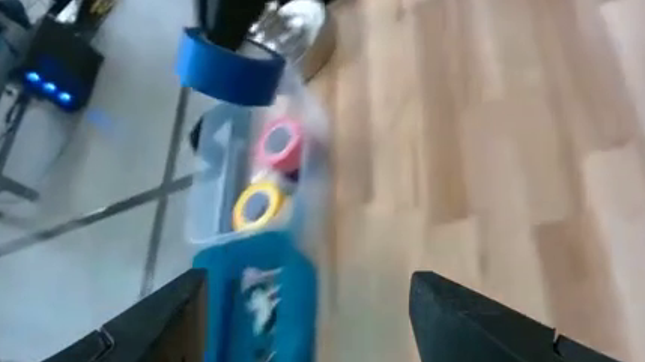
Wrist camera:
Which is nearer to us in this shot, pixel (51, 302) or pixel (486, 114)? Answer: Pixel (486, 114).
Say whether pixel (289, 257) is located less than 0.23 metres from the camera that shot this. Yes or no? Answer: No.
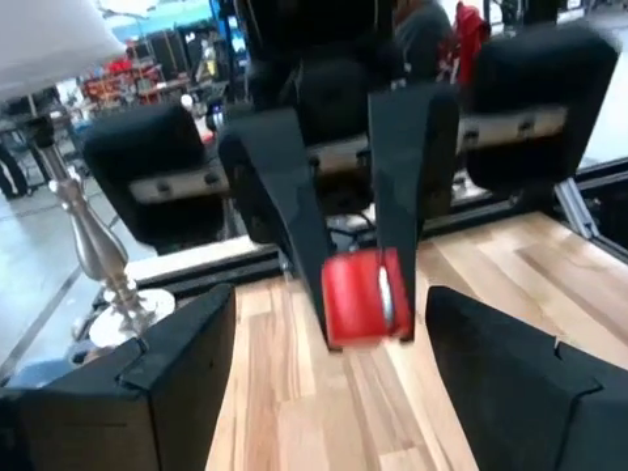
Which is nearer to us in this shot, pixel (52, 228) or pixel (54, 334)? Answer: Pixel (54, 334).
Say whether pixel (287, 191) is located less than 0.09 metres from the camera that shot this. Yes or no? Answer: No.
